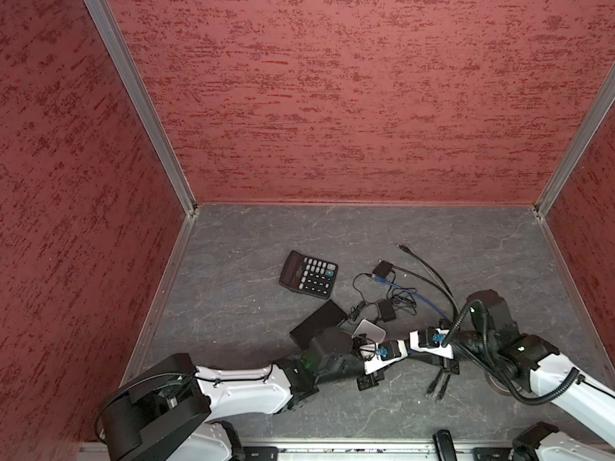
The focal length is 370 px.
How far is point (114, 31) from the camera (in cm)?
83.3
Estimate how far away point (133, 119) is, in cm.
96.9
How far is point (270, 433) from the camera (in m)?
0.800
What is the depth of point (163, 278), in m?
1.104
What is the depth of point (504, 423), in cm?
81.6
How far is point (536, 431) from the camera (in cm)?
68.0
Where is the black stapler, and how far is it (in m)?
(445, 450), 0.745 m
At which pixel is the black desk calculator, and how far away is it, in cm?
(302, 273), 103.6 cm
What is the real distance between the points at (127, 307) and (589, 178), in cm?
129.9
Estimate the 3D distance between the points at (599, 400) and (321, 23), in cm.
87.6
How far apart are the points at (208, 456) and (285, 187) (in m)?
0.813
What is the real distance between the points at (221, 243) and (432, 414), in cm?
76.1
